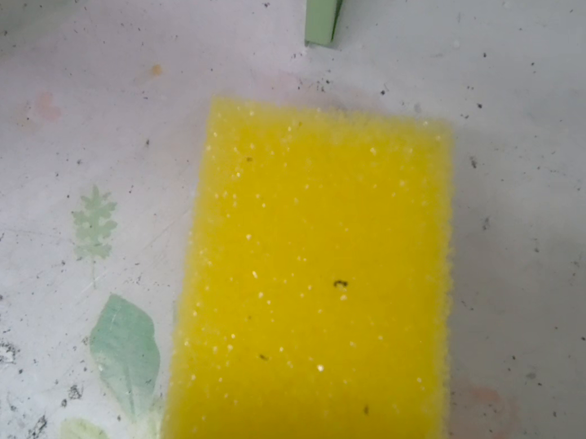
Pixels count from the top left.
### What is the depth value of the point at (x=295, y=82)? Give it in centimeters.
21.5

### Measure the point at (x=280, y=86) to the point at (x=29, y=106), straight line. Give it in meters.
0.131

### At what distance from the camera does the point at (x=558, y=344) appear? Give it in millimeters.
176

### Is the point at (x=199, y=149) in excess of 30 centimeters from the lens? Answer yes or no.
no

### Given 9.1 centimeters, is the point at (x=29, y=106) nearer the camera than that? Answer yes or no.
no

